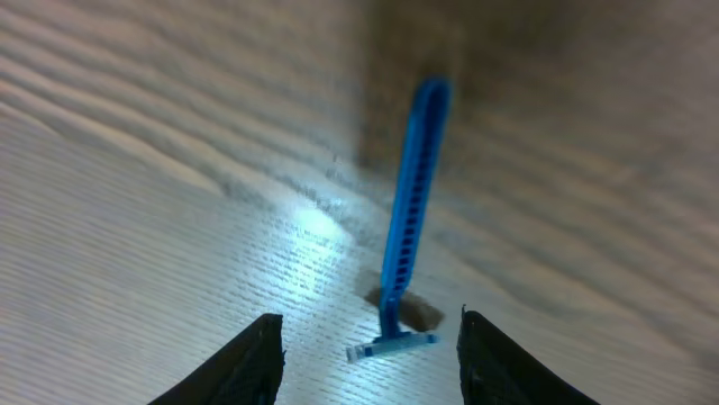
which nearer pixel column 244, row 358 or pixel column 81, row 254: pixel column 244, row 358
pixel column 430, row 272 distance from viewpoint: 0.160 metres
pixel column 248, row 365-pixel column 374, row 196 closer to camera: pixel column 248, row 365
depth reading for pixel column 273, row 294: 0.170 metres
pixel column 367, row 332 camera depth: 0.172 metres
